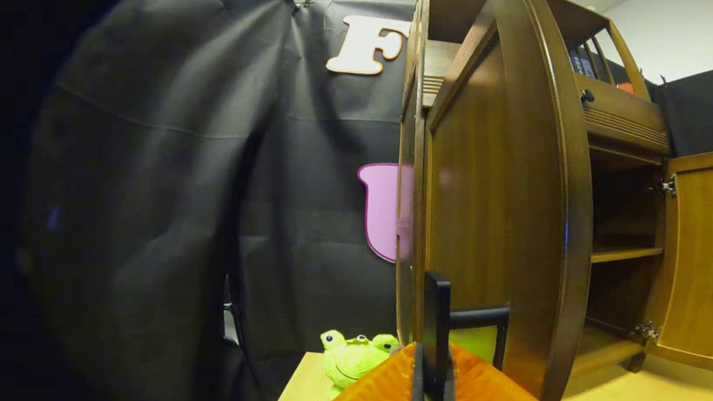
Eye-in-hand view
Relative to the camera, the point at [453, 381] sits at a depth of 8.1 cm.
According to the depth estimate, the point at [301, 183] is 70.6 cm from the camera.
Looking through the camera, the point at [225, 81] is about 50.7 cm away.
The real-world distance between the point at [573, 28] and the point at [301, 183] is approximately 93.8 cm.
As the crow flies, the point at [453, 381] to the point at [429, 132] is 32.6 cm.
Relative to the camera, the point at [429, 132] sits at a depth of 34.6 cm.
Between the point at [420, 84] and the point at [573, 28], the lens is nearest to the point at [420, 84].
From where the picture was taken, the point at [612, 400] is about 23.1 cm away.
